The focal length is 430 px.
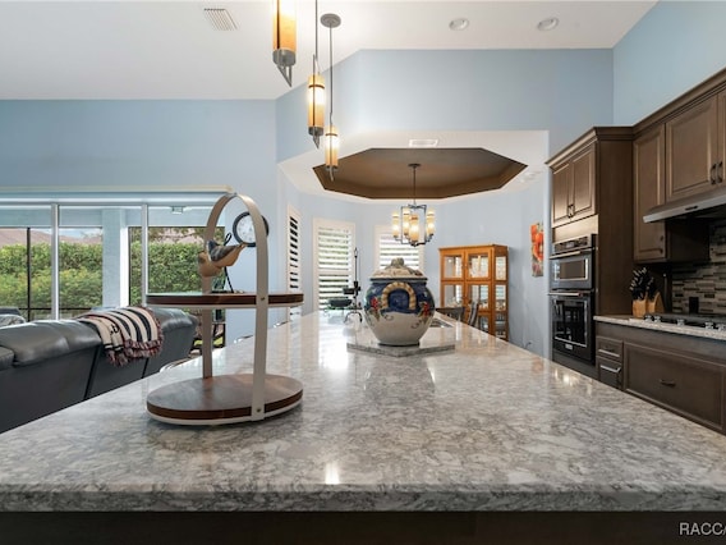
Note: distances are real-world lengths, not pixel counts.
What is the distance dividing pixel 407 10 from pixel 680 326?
298 cm

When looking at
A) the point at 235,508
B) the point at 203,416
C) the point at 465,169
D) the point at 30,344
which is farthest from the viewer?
the point at 465,169

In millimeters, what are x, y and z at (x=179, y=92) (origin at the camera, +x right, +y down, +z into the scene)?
(-2074, -2032, 4853)

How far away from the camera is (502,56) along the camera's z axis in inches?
158

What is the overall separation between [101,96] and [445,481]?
590 cm

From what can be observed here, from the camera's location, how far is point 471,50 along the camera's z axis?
158 inches

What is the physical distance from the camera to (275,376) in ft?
2.68

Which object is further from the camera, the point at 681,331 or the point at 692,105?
the point at 692,105

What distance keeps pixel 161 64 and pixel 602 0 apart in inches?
156

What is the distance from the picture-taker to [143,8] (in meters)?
3.42

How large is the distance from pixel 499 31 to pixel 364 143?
1.54 metres

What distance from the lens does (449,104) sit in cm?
402

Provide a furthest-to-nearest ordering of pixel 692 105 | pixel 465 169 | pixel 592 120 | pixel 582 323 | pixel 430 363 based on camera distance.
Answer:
1. pixel 465 169
2. pixel 592 120
3. pixel 582 323
4. pixel 692 105
5. pixel 430 363

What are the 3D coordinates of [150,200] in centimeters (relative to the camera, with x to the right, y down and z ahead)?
(-256, -87, 516)

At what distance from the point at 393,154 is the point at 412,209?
30.3 inches

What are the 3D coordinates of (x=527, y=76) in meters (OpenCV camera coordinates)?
(1.54, -1.83, 3.99)

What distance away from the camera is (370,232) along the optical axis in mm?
7468

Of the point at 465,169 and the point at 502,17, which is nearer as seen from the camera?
the point at 502,17

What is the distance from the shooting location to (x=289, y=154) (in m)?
4.87

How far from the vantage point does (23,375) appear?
1.84 m

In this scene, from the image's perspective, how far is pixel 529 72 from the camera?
3989mm

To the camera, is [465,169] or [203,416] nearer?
[203,416]

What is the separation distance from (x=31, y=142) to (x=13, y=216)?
990mm
